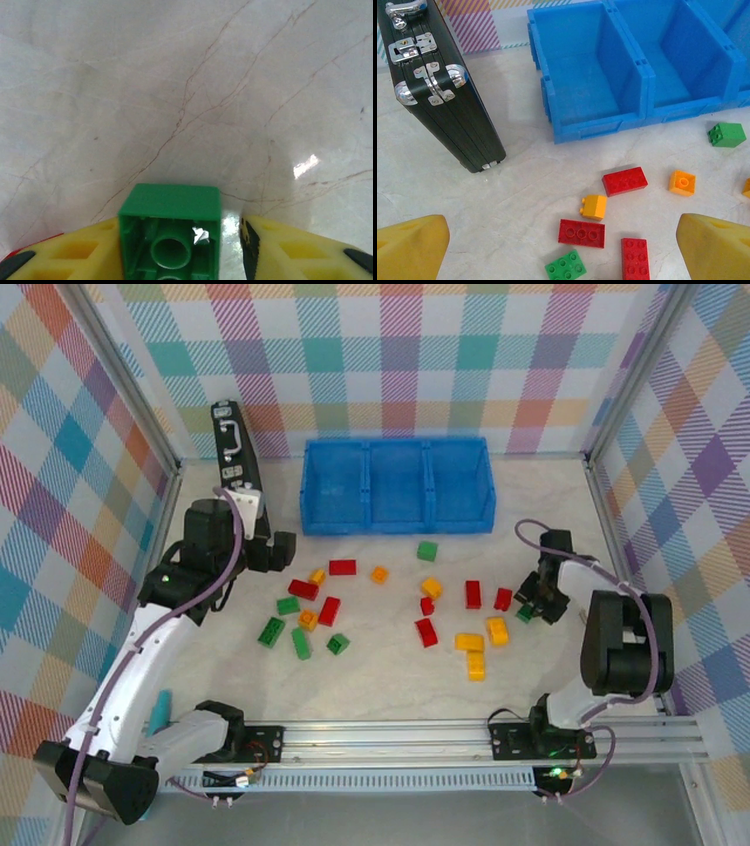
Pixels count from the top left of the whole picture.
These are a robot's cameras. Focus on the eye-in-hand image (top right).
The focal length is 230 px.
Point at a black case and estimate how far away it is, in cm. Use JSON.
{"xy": [447, 111], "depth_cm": 23.1}
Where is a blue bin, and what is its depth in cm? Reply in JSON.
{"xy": [592, 125], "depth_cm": 36.4}
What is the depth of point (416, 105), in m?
0.209
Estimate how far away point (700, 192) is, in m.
0.367
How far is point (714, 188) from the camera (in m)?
0.370
